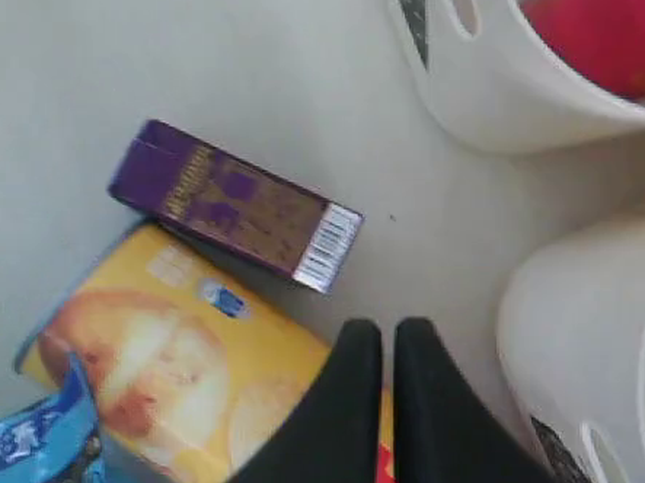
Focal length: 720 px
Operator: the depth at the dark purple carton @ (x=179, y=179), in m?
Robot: Roughly 0.251m.
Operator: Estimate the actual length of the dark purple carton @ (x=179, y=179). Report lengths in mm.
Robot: 83mm, roughly.
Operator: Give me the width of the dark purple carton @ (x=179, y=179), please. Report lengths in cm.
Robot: Probably around 3.1cm.
